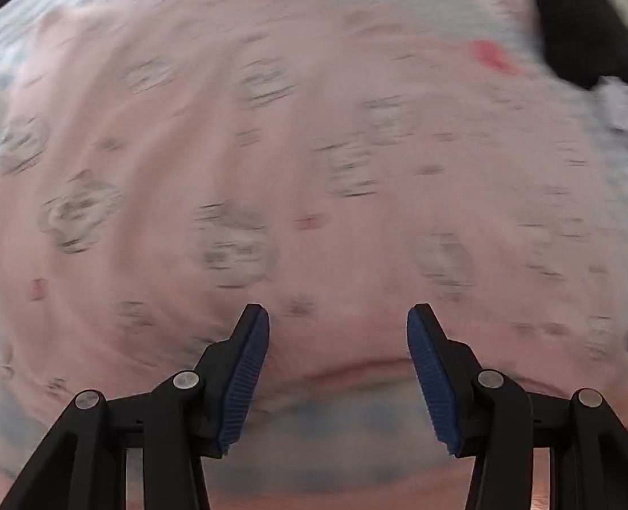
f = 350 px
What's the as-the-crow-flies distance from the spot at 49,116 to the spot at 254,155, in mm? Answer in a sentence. The spot at 254,155 lies at a distance from the spot at 49,116 of about 112 millimeters.
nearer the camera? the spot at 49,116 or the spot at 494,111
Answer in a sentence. When the spot at 49,116 and the spot at 494,111 are compared by distance to the camera, the closer is the spot at 49,116.
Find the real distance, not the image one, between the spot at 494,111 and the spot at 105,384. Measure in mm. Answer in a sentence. Between the spot at 494,111 and the spot at 105,384, the distance is 274 millimeters.
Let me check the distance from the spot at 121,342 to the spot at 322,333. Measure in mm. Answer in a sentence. Between the spot at 121,342 and the spot at 322,333, the distance is 71 millimeters.
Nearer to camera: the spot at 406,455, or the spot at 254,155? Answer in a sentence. Of the spot at 406,455 and the spot at 254,155, the lower depth value goes to the spot at 406,455.
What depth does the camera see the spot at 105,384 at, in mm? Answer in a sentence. Looking through the camera, the spot at 105,384 is about 96 millimeters away.
